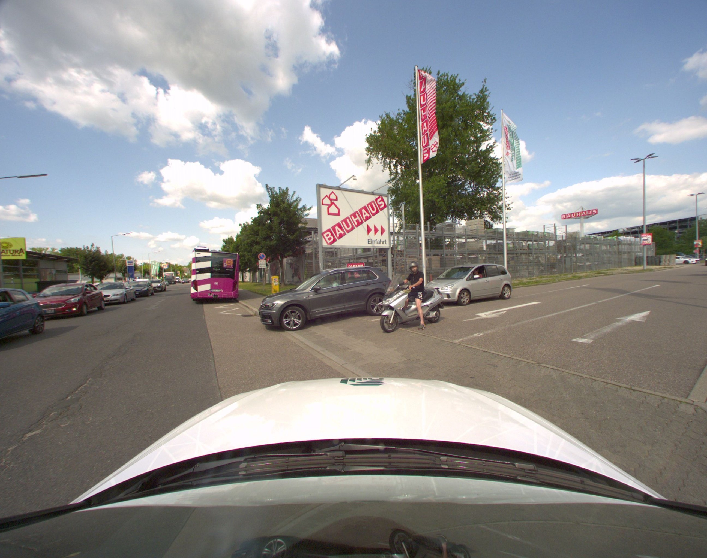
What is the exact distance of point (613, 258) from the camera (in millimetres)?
36397

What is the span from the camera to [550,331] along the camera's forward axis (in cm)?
548

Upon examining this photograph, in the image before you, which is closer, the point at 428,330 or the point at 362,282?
the point at 428,330

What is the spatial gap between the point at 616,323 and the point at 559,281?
1710cm

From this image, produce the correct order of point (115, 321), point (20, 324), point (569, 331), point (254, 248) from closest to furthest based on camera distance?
point (569, 331)
point (20, 324)
point (115, 321)
point (254, 248)

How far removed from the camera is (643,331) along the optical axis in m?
5.13

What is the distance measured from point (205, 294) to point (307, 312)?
1039 cm

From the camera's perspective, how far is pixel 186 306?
14.4 m

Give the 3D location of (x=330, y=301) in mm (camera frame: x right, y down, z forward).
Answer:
(-845, 714, 8014)

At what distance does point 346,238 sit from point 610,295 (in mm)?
11148

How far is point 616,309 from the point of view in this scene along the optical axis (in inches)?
295

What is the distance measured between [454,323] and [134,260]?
77.2m

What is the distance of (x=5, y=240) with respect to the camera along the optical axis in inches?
802

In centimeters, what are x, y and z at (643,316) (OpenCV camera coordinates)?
(695, 95, 645)

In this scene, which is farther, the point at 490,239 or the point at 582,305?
the point at 490,239

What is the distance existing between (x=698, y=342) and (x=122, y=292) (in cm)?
2471

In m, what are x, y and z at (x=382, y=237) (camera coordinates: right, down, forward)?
(1.28, -2.16, 14.42)

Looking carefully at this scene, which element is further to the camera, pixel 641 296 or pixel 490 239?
pixel 490 239

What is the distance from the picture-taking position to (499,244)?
21.8m

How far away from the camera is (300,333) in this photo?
706 centimetres

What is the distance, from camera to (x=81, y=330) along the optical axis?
8.26 meters

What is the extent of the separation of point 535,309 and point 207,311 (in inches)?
508

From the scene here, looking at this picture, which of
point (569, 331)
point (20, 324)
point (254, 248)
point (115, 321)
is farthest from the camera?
point (254, 248)
